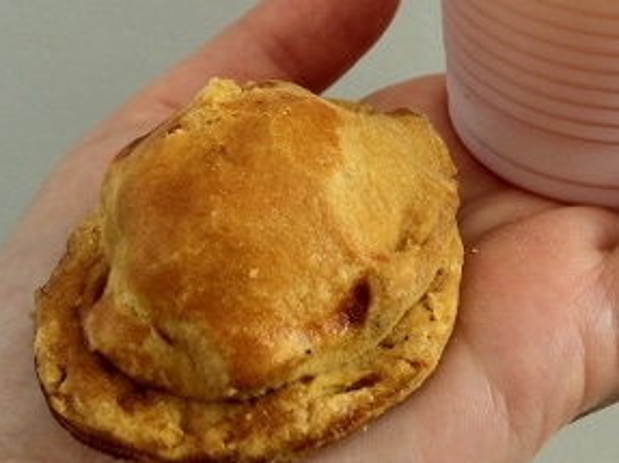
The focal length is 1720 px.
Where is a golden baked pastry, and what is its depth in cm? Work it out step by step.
Pixel: (251, 283)
Endpoints: (52, 412), (445, 153)
Size in the image = sqrt((445 - 52)^2 + (412 - 153)^2) = 471 px
Real size: about 5.4 cm
Distance = focal length * real size / size in the image = 1720 * 5.4 / 471 = 19.7 cm
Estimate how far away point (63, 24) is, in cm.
28.8
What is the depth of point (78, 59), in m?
0.292
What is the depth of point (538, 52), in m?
0.225
